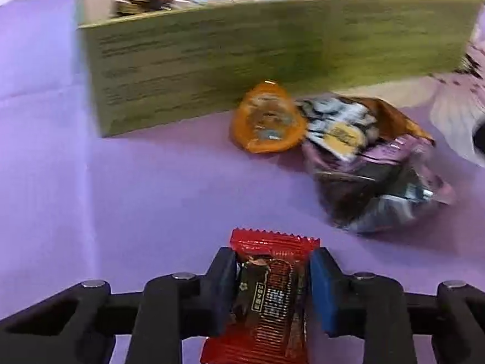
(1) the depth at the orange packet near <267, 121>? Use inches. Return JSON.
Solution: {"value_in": 8.6}
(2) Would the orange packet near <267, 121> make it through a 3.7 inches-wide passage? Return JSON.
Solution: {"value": true}
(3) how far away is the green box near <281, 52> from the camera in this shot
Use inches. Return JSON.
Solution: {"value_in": 9.0}
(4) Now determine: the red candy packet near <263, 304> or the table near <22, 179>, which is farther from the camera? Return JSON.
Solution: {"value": "table"}
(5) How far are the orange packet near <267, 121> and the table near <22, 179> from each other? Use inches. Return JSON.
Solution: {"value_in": 5.2}
